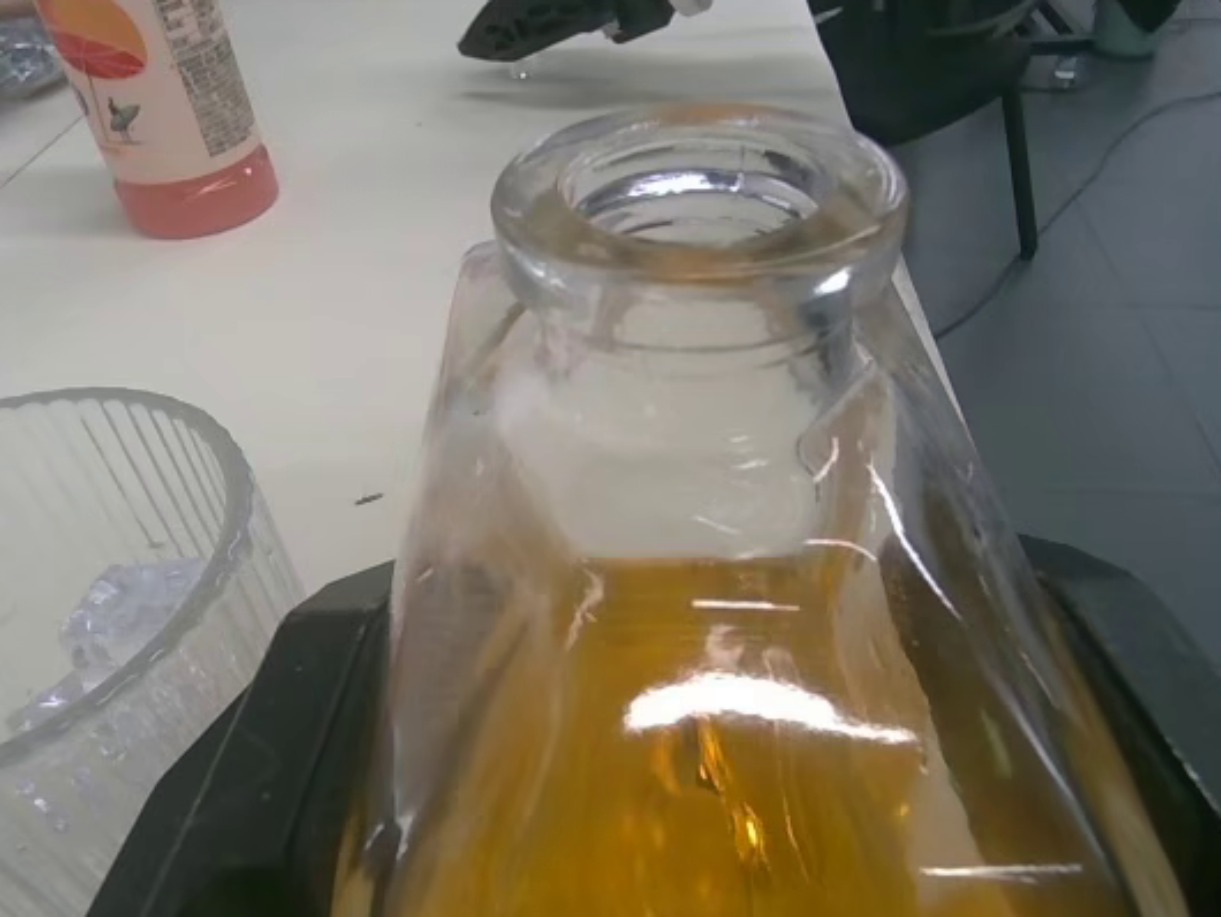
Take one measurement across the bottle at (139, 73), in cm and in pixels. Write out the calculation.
True size ≈ 5.9 cm
Endpoints: (77, 95), (230, 42)
Apparent size = sqrt((230 - 77)^2 + (95 - 42)^2) = 162 px
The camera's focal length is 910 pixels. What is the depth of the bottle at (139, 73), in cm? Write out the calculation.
Depth = focal length * true size / apparent size = 910 * 5.9 / 162 = 33.1 cm
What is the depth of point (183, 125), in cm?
34.2
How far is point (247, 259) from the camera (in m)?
0.351
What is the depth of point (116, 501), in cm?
14.6
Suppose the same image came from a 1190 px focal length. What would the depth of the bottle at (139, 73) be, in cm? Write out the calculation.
Depth = focal length * true size / apparent size = 1190 * 5.9 / 162 = 43.3 cm
